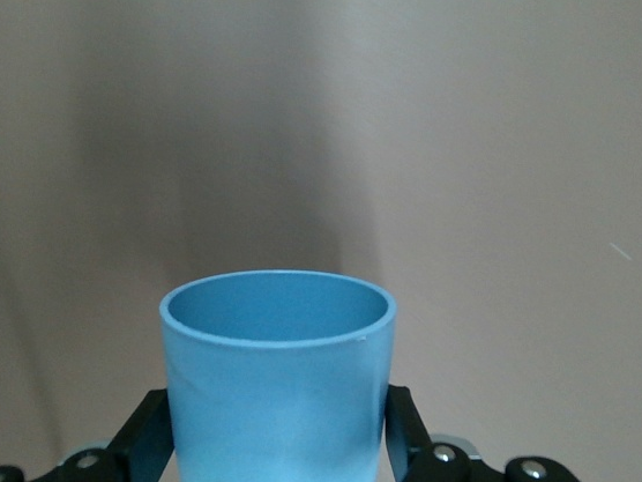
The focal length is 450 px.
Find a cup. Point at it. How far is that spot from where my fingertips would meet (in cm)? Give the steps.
Where the fingertips would meet: pixel (279, 407), depth ≈ 16.4 cm
Cup: pixel (278, 353), depth ≈ 12.2 cm
Ahead = object depth − fingertip depth = 12.2 − 16.4 = -4.2 cm
Right of the fingertips ≈ 0.3 cm
Down from the fingertips ≈ -3.0 cm
Total distance = √(ahead² + right² + down²) = √((-4.2)² + 0.3² + (-3.0)²) = 5.2 cm
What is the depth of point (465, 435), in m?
0.21
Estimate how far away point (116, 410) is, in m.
0.22
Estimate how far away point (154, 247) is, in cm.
22.6
